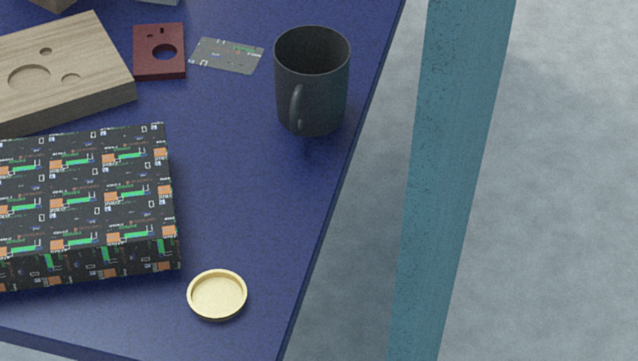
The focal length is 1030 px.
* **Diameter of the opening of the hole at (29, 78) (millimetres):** 51 mm
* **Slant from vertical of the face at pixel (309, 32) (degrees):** 0 deg
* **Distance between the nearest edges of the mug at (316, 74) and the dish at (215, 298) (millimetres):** 189 mm
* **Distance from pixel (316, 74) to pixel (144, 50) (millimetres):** 226 mm
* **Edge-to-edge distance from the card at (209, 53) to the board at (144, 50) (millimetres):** 4 mm
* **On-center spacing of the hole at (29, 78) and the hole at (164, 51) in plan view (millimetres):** 171 mm
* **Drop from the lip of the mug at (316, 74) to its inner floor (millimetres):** 97 mm
